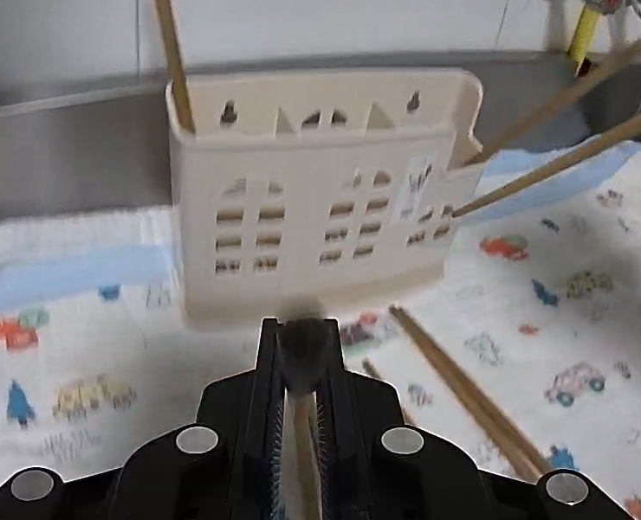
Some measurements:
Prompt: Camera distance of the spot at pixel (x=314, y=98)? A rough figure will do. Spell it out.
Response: thirty-one centimetres

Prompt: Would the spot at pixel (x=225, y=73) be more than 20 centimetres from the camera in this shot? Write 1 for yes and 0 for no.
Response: 1

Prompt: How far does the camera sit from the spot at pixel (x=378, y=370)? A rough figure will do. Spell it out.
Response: thirty-three centimetres

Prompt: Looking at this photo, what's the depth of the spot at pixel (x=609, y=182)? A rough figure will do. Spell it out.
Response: fifty-four centimetres

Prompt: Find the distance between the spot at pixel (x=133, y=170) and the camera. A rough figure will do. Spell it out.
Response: thirty-six centimetres

